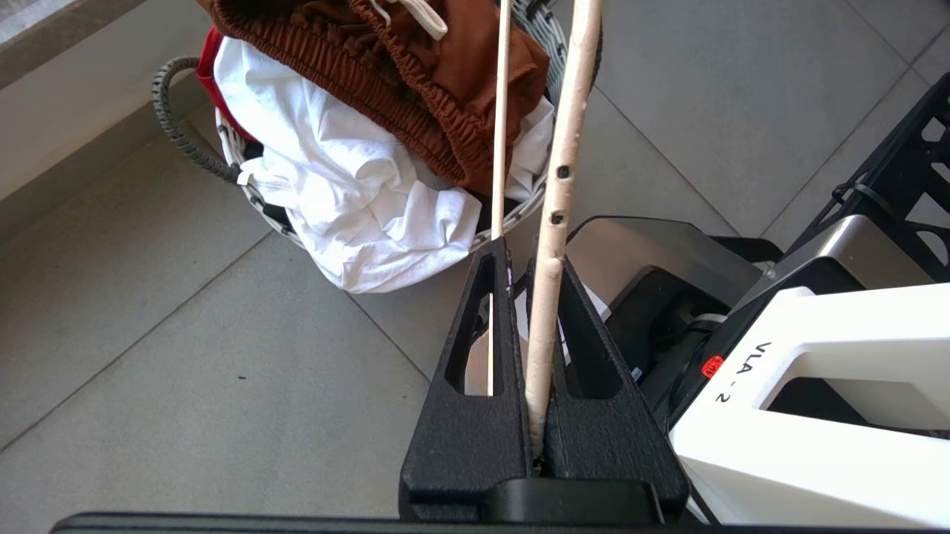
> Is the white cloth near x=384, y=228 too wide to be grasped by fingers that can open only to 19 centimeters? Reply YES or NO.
NO.
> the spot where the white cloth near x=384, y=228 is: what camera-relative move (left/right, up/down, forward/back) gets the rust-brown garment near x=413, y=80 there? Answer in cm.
3.7 left / 11.1 down / 7.6 forward
